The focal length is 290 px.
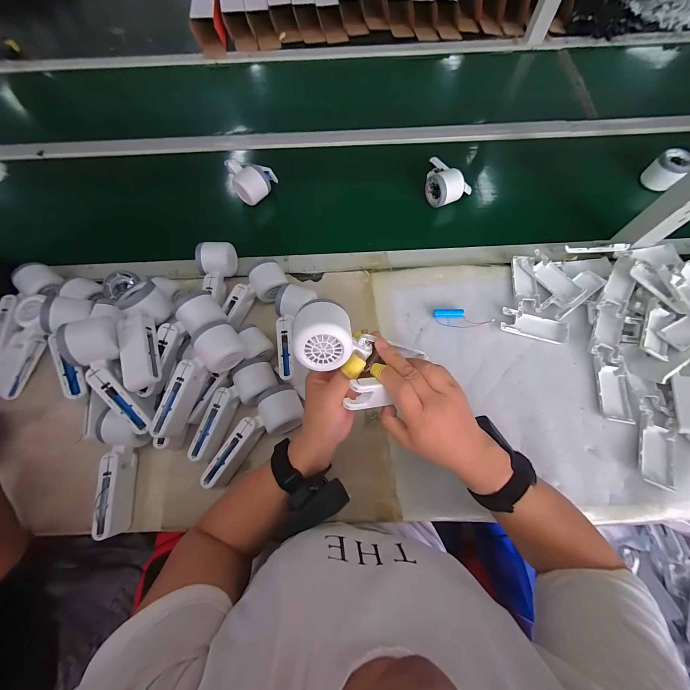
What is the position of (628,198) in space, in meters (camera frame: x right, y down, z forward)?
(0.590, -0.305, 0.605)

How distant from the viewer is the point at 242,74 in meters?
0.989

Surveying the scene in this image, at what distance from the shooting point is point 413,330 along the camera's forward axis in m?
0.492

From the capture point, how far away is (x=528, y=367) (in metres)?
0.462

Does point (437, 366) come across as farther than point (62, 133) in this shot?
No

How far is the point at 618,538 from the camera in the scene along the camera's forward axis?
506 mm

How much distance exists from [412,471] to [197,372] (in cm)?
32.7

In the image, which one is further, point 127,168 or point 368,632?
point 127,168

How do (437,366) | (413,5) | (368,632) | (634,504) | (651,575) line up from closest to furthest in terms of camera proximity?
(368,632)
(437,366)
(634,504)
(651,575)
(413,5)

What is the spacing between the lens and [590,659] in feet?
0.703

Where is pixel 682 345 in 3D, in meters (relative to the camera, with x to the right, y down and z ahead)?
(0.490, 0.000, 0.422)

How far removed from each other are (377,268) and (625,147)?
58.0 centimetres

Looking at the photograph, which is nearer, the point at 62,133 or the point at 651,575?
the point at 651,575

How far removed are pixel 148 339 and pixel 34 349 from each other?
0.235 meters

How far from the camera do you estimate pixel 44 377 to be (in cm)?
46.3

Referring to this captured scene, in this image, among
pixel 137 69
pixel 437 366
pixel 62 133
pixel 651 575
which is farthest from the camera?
pixel 62 133

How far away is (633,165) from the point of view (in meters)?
0.590

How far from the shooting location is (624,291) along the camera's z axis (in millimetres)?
473

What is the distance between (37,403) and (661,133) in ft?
3.900

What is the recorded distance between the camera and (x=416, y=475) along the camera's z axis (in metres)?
0.411

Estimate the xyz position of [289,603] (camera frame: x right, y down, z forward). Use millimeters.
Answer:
(-42, 197, 221)

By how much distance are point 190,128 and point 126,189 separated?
385 mm

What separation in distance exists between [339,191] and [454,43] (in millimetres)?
579
